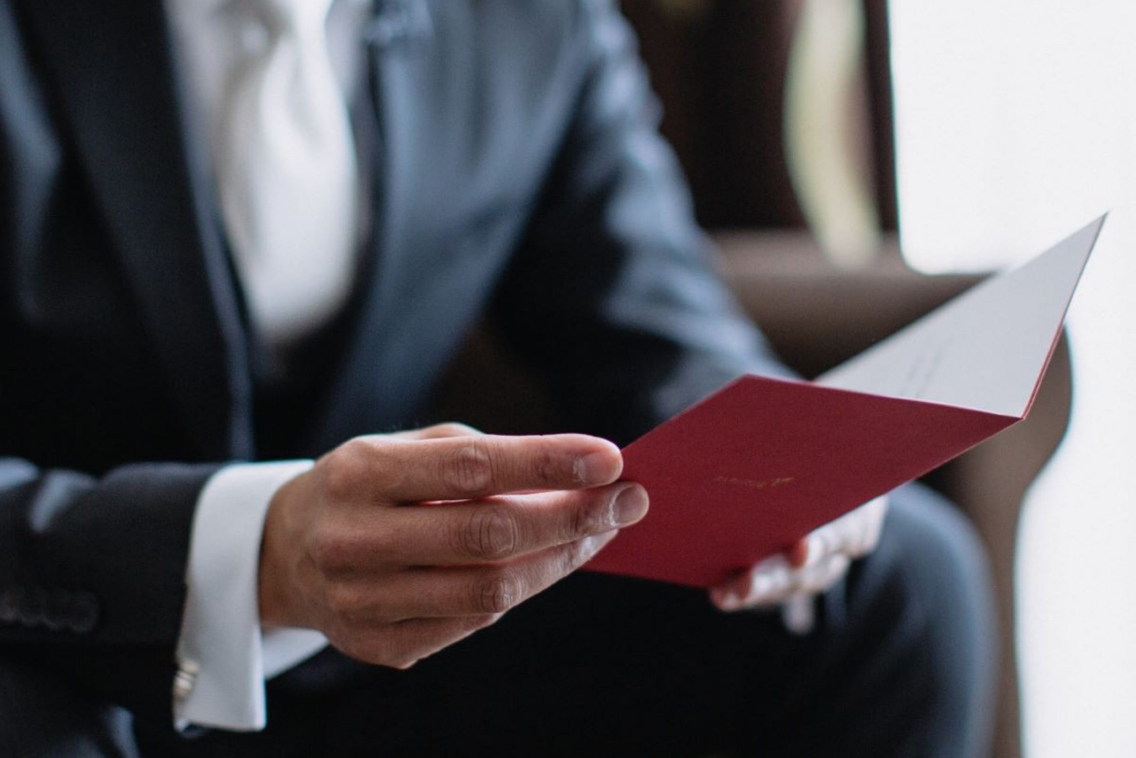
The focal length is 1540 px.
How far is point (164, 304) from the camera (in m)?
0.817
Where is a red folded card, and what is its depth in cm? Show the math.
Location: (842, 426)
Edges: (587, 567), (1101, 222)
Apparent size = sqrt((1101 - 587)^2 + (567 - 222)^2) = 619 px
Actual size: about 24.0 cm
Distance from the camera = focal length * actual size / apparent size = 1540 * 24.0 / 619 = 59.7 cm
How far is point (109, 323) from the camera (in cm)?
83.1
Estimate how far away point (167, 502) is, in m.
0.691
